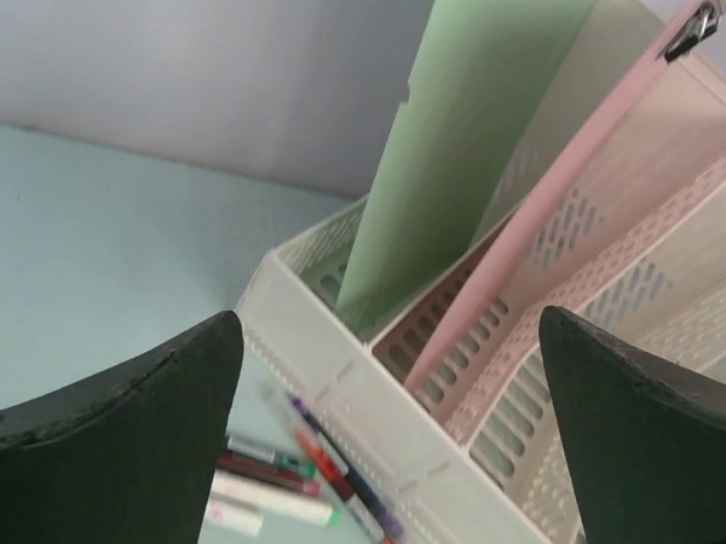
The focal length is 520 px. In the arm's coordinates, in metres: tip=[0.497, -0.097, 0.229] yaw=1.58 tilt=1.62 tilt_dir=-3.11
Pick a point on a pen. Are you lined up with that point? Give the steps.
Pen: pixel (332, 466)
Going straight down, the gripper lands at: (209, 520)
Offset right in the image ≈ 0.069 m
Offset up in the image ≈ 0.041 m
Image right, in the arm's axes = (cos(yaw), sin(yaw)) = (cos(1.58), sin(1.58)) = (-0.009, 1.000)
Image up, in the arm's axes = (-sin(yaw), cos(yaw)) = (-1.000, -0.009)
Move = offset right × image right + offset up × image up = 0.069 × (-0.009, 1.000) + 0.041 × (-1.000, -0.009) = (-0.042, 0.069) m
Target = tip + move = (0.497, -0.097) + (-0.042, 0.069) = (0.455, -0.028) m
Distance to move = √((-0.042)² + 0.069²) = 0.081 m
Lined up (within 0.02 m)? 0.081 ≥ 0.02, so no
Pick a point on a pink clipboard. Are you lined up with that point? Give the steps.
Pink clipboard: pixel (691, 25)
Going straight down, the gripper lands at: (209, 520)
Offset right in the image ≈ 0.111 m
Offset up in the image ≈ 0.147 m
Image right, in the arm's axes = (cos(yaw), sin(yaw)) = (cos(1.58), sin(1.58)) = (-0.009, 1.000)
Image up, in the arm's axes = (-sin(yaw), cos(yaw)) = (-1.000, -0.009)
Move = offset right × image right + offset up × image up = 0.111 × (-0.009, 1.000) + 0.147 × (-1.000, -0.009) = (-0.148, 0.110) m
Target = tip + move = (0.497, -0.097) + (-0.148, 0.110) = (0.349, 0.013) m
Distance to move = √((-0.148)² + 0.110²) = 0.184 m
Lined up (within 0.02 m)? 0.184 ≥ 0.02, so no
